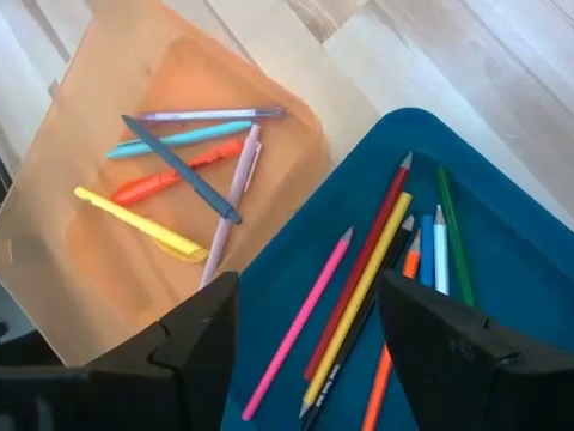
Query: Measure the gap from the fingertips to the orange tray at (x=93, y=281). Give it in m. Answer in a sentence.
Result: The distance separating the orange tray at (x=93, y=281) from the fingertips is 0.313 m.
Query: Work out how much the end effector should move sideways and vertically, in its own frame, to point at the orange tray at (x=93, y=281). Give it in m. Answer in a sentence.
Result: Aligning the claw with the orange tray at (x=93, y=281) in the end effector's frame takes 0.177 m left and 0.129 m down.
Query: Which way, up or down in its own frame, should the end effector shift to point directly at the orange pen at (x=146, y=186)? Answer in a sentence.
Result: To aim directly at the orange pen at (x=146, y=186), the end effector must shift, in its own frame, down.
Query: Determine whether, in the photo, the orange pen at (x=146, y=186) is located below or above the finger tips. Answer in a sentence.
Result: In the photo, the orange pen at (x=146, y=186) is above the finger tips.
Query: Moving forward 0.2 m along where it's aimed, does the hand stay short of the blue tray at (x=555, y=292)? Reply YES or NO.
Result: NO.
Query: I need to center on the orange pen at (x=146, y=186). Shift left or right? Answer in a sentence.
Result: The side of the gripper that the orange pen at (x=146, y=186) is on is the left.
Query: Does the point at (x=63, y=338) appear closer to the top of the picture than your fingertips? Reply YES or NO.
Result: NO.
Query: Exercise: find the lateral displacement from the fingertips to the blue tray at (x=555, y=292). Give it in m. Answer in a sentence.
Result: Relative to the jaws, the side-to-side position of the blue tray at (x=555, y=292) is 0.154 m right.
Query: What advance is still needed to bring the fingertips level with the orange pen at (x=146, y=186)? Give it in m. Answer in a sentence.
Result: Only counting the approach direction, the orange pen at (x=146, y=186) is forward of the fingertip plane by 0.220 m.
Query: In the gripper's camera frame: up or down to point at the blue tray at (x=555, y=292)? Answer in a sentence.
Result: Per the wrist feed, pointing the jaws at the blue tray at (x=555, y=292) needs a move down.
